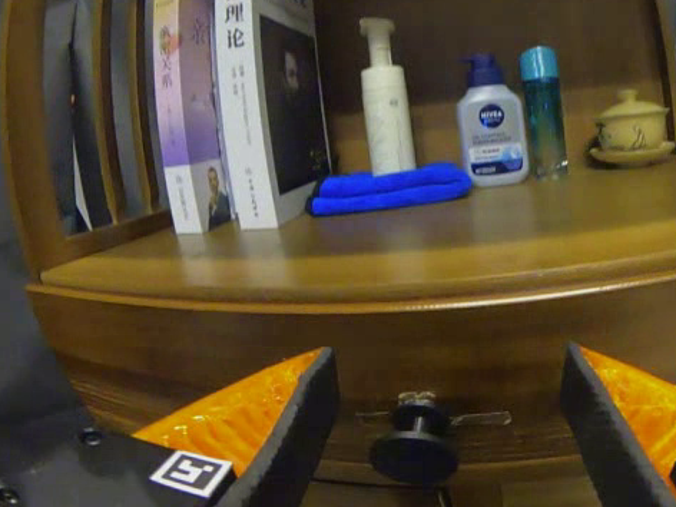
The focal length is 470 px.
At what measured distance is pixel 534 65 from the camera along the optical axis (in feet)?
1.206

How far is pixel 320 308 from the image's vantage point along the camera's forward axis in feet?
0.699

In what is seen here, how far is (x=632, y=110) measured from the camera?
34.8 cm

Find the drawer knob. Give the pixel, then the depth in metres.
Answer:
[414,447], 0.179 metres

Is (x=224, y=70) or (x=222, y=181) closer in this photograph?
(x=224, y=70)

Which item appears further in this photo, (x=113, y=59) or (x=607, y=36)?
(x=607, y=36)

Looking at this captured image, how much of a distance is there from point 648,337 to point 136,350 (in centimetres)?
26.3

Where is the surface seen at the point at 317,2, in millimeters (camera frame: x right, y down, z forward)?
(-42, -343, 496)

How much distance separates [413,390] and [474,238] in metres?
0.105

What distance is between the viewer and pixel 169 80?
349mm

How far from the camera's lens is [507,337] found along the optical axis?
7.29 inches

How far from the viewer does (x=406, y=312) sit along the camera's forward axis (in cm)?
19.6

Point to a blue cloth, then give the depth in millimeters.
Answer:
(387,191), 379 millimeters

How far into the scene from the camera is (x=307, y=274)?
0.243m

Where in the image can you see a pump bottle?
(385, 102)

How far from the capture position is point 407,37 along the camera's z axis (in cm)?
48.2

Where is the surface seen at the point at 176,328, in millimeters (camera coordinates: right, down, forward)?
(-87, 48, 238)

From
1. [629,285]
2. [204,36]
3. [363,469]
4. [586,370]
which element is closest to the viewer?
[586,370]

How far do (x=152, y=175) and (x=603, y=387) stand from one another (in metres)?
0.406

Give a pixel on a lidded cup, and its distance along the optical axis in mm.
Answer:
[630,126], 351 mm

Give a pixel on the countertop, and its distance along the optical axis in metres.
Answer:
[532, 225], 0.260 metres

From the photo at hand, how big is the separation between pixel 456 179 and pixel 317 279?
7.64 inches
